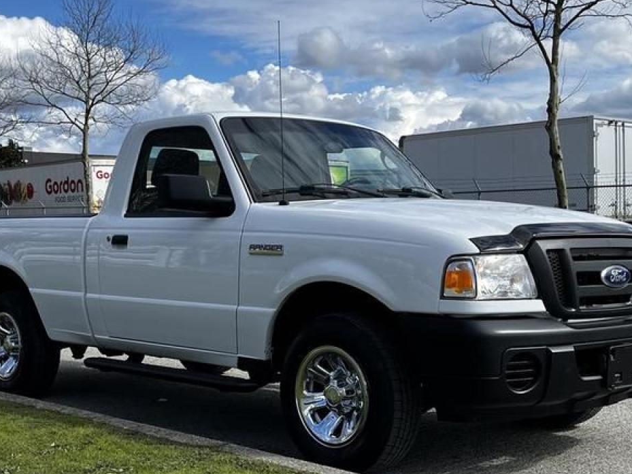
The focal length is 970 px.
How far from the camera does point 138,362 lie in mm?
6957

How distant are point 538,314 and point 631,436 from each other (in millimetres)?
1788

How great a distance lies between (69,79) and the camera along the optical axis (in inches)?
1122

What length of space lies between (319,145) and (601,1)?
12.4m

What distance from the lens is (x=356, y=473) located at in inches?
190

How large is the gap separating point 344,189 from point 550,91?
12.4 m

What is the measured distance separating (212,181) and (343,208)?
1048mm

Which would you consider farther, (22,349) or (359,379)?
(22,349)

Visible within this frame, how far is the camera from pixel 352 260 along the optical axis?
499 centimetres

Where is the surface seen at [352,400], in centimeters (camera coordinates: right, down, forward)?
(19, 86, 507)

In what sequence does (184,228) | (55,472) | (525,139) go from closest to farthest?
(55,472), (184,228), (525,139)

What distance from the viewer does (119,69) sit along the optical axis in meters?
28.4

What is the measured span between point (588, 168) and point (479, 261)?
21.1 m

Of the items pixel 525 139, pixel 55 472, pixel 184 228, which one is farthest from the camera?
pixel 525 139

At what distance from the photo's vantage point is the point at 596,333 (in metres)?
4.84

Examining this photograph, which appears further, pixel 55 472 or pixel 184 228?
pixel 184 228

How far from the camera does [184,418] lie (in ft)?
22.3

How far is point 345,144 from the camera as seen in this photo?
6.44 metres

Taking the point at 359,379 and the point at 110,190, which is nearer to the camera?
the point at 359,379

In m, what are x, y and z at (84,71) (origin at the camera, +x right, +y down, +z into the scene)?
(-6.76, -4.85, 28.28)

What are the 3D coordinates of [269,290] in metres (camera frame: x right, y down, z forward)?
(-0.26, 0.30, 5.41)

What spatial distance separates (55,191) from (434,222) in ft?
131

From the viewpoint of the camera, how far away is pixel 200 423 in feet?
21.8
